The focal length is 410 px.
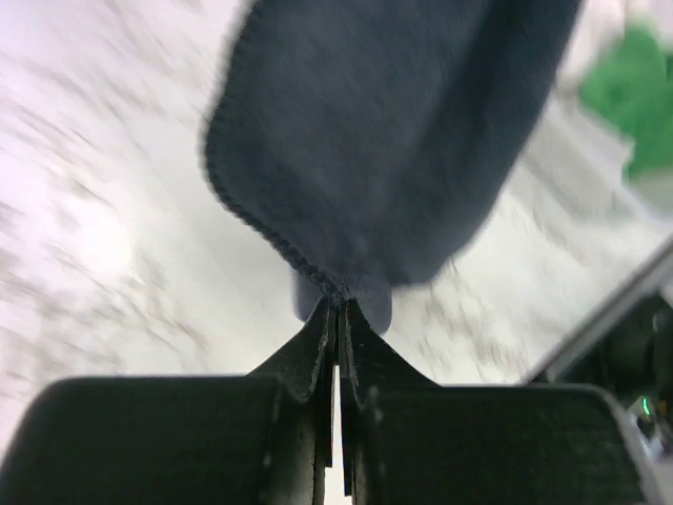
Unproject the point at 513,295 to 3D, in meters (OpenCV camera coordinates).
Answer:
(0.185, 0.044, 0.444)

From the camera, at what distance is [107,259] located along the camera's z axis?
1.305ft

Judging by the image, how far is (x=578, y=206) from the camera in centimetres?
47.0

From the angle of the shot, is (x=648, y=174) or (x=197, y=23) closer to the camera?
(x=648, y=174)

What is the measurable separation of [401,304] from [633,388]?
0.806 feet

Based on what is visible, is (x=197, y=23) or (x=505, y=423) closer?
(x=505, y=423)

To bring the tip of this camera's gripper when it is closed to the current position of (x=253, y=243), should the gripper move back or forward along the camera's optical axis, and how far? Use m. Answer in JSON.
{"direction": "forward", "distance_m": 0.272}

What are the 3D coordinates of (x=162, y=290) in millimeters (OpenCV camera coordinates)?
(-174, 36, 397)

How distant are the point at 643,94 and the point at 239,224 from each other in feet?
1.366

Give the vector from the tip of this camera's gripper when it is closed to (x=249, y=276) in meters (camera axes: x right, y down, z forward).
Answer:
(-0.091, 0.003, 0.263)

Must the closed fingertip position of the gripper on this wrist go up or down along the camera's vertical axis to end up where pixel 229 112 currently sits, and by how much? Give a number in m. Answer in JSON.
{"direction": "up", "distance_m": 0.073}

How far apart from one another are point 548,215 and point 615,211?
0.226ft

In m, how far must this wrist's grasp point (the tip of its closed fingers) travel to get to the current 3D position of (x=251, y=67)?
0.096

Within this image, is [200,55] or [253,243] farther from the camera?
[200,55]

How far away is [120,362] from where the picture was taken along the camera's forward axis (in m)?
0.376

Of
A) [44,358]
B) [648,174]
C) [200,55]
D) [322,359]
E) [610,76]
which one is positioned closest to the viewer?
[322,359]

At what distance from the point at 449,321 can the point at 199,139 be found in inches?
12.94

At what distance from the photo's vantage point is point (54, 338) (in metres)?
0.374

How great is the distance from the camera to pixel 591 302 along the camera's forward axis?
0.454 m

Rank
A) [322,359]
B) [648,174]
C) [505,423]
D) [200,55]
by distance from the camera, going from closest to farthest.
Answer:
[505,423] < [322,359] < [648,174] < [200,55]

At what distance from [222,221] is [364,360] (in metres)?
0.362

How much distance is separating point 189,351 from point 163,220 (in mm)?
135

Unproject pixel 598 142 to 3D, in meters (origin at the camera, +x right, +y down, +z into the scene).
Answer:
(0.234, -0.102, 0.373)

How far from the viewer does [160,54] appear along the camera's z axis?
0.464 meters

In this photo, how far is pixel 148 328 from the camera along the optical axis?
0.387 m

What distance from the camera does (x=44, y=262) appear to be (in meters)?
0.390

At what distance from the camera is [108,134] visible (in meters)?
0.431
